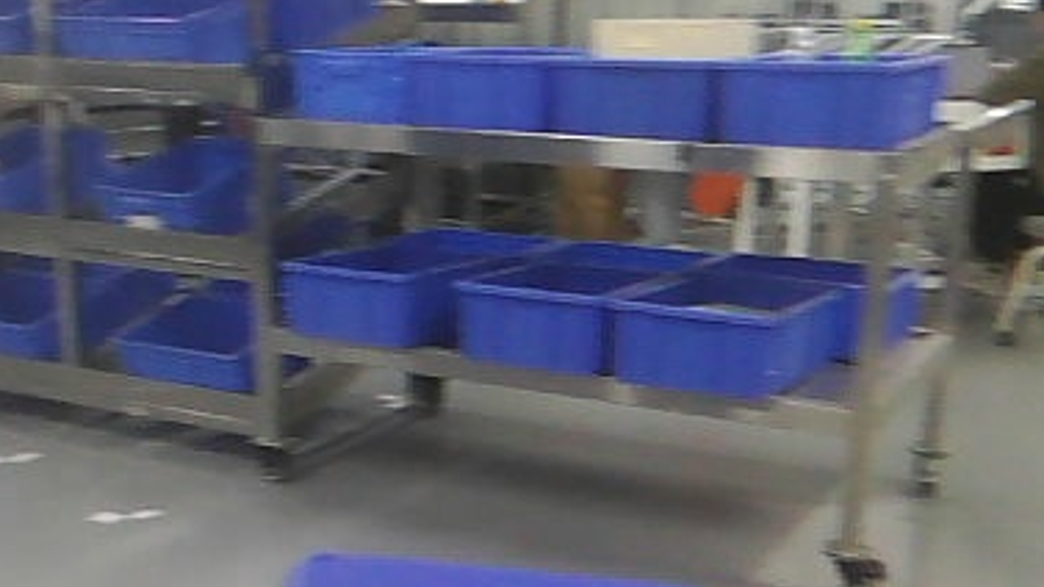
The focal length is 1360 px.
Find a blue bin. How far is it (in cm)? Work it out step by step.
Pixel: (729, 333)
Edge pixels: (617, 319), (828, 347)
Apparent size = √((828 − 617)² + (347 − 319)²) = 213 px
Physical size ≈ 40.4 cm
Distance = focal length × physical size / apparent size = 1360 × 40.4 / 213 = 258.0 cm
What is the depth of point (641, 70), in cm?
252.5
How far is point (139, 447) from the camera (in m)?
3.382
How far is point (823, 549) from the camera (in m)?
2.714
